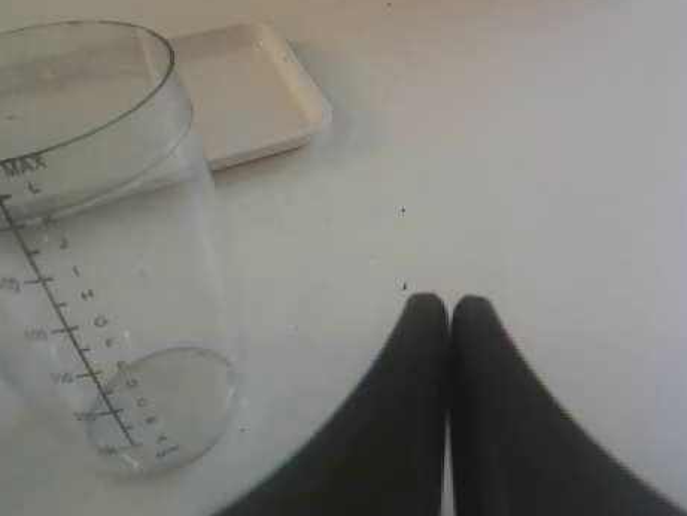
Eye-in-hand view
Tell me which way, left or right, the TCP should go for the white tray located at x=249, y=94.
I'm going with left.

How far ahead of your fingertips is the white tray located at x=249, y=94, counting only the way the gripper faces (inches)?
Something like 16.0 in.

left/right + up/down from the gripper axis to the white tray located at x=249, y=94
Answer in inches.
It's 5.1 in left and 2.2 in down.

